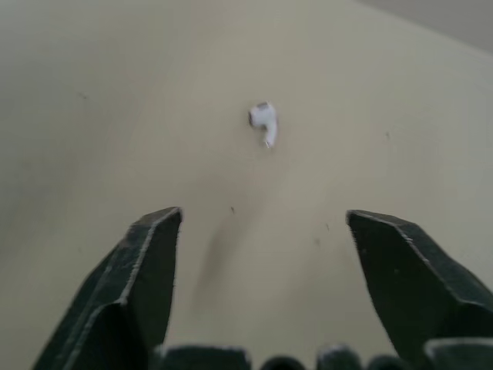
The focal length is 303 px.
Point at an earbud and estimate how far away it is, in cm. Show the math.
Pixel: (263, 120)
Opposite edges: (255, 106), (276, 135)
Apparent size = sqrt((276 - 255)**2 + (135 - 106)**2) = 36 px
True size ~ 2.1 cm
Distance = focal length * true size / apparent size = 303 * 2.1 / 36 = 17.7 cm
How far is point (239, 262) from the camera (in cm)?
13.1
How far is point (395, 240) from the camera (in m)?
0.076
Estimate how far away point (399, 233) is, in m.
0.075
